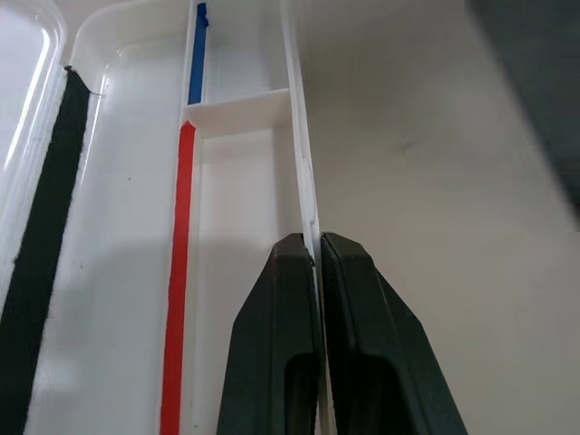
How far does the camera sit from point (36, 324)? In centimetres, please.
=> Close to 10.7 cm.
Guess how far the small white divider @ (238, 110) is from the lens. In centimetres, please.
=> Looks like 12.4 cm.
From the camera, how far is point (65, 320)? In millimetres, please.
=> 111 mm.
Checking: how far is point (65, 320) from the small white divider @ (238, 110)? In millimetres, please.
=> Roughly 89 mm in a straight line.
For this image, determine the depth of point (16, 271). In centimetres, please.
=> Somewhere near 10.5 cm.
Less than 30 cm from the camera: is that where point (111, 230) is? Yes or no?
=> yes
